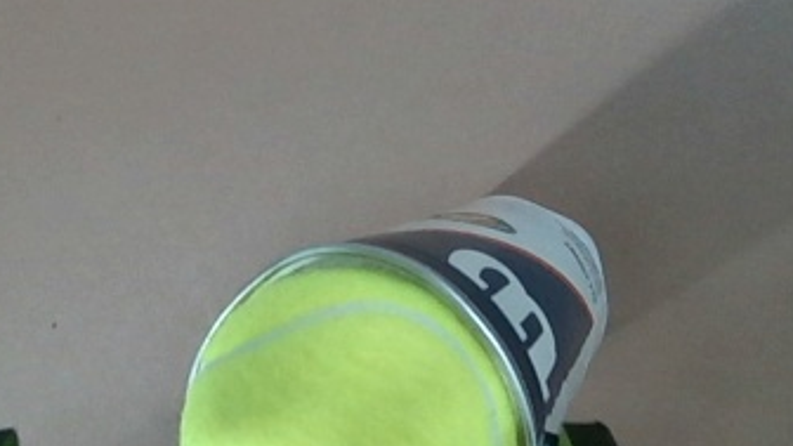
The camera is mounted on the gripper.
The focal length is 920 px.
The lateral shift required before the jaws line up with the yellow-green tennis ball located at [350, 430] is 1.0 centimetres right.
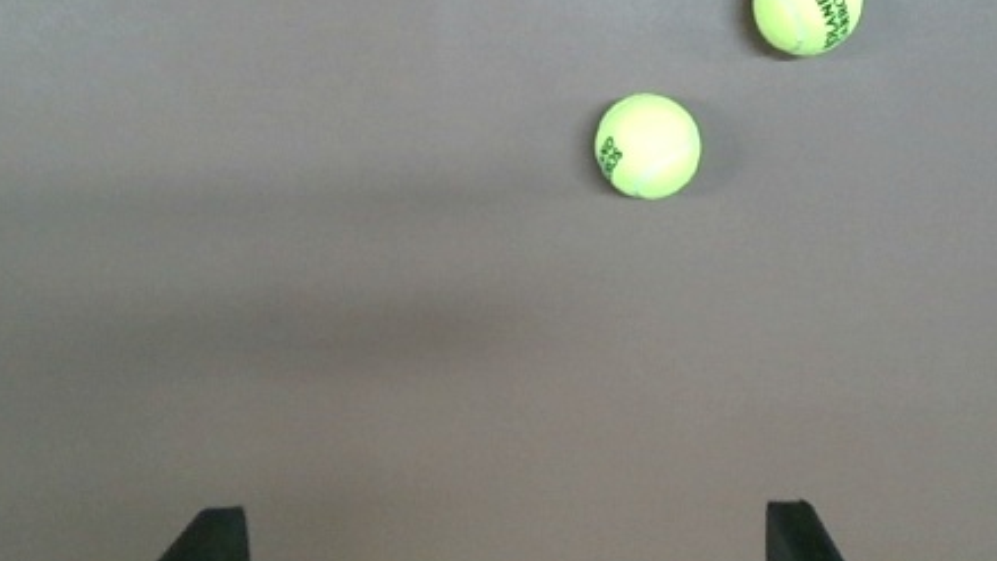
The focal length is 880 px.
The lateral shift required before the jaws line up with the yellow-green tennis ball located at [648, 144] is 6.6 centimetres right.
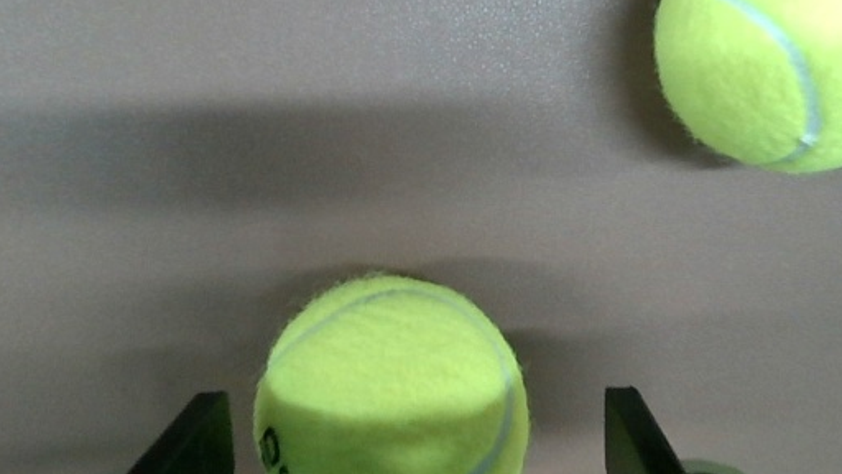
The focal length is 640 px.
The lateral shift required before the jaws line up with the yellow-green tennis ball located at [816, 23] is 8.1 centimetres right.
